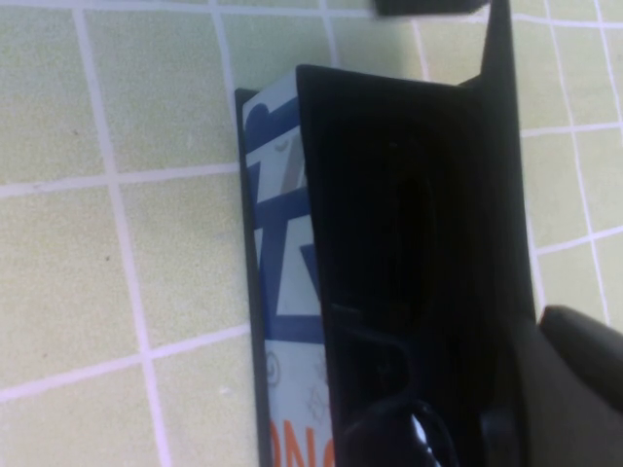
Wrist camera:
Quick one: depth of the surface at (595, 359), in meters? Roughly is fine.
It's 0.10 m away.
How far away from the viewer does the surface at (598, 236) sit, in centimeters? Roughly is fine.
The surface at (598, 236) sits about 29 cm away.
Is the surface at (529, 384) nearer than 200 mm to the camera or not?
Yes.
